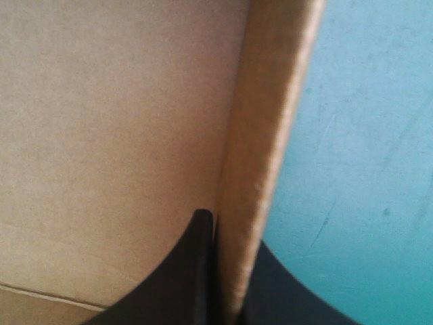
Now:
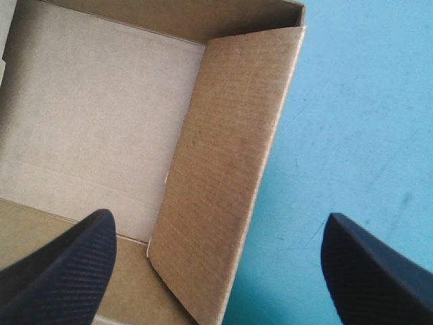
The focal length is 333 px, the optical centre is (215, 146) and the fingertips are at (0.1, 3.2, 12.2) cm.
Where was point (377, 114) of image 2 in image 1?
[388, 57]
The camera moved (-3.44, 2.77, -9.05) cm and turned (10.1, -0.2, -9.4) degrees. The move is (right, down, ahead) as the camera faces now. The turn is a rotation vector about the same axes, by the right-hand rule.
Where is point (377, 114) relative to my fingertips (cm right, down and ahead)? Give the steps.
Match in image 1: (388, 57)
Lens distortion: small
Without the rotation = (388, 57) rotated by (-10.1, 0.2, 9.4) degrees = (393, 146)
Parallax in y = 146 − 114 = 32 px
Pixels from centre = 146 − 146 = 0 px
Depth = (focal length × move down − pixels from centre × move ahead) / parallax = (333 × 2.77 − 0 × (-9.05)) / 32 = (922.41 − 0) / 32 = 922.41 / 32 = 28.8 cm
Right of the camera ≈ 13.8 cm
Down from the camera ≈ -2.8 cm
Offset = (right, down, depth) − fingertips = (13.8, -2.8, 28.8) − (0.1, 3.2, 12.2) = (13.7, -6.0, 16.6) cm
Between the fingers? no
